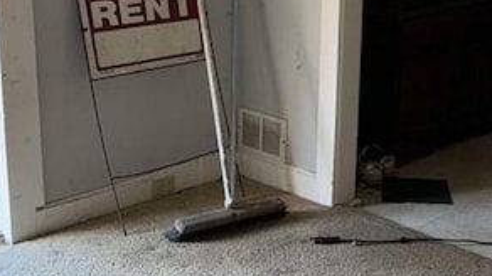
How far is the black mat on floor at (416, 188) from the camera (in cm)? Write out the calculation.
Edge pixels: (379, 189), (450, 191)
Actual size ≈ 29.6 cm
Apparent size = √((450 - 379)² + (191 - 189)²) = 71 px
Focal length ≈ 990 px
Depth = focal length × actual size / apparent size = 990 × 29.6 / 71 = 412.7 cm
